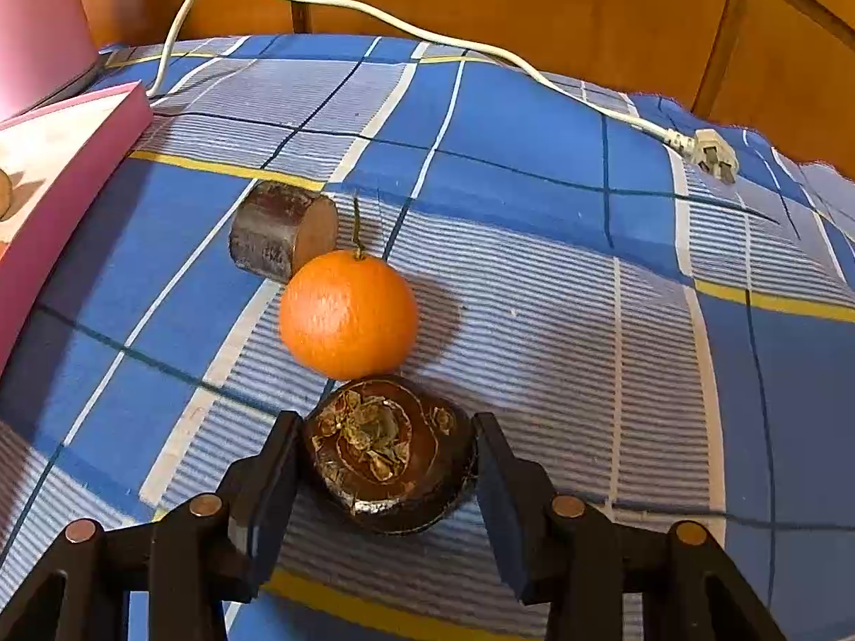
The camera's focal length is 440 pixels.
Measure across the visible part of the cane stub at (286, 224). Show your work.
Actual size ≈ 3.3 cm
Edges: (270, 278), (298, 186)
Size in the image = √((298 − 270)² + (278 − 186)²) = 96 px
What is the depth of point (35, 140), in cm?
22.9
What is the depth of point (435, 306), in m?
0.154
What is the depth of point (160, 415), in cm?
12.4
